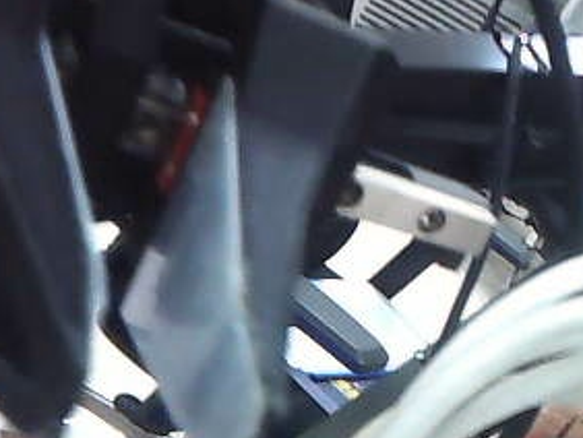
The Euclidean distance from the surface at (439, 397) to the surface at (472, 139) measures 8.4 inches.
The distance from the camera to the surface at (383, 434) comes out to 3.7 inches.
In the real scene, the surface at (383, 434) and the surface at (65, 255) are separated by 2.3 inches, point to point.
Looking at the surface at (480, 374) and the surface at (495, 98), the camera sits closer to the surface at (480, 374).
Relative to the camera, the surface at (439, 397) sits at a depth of 3.6 inches.
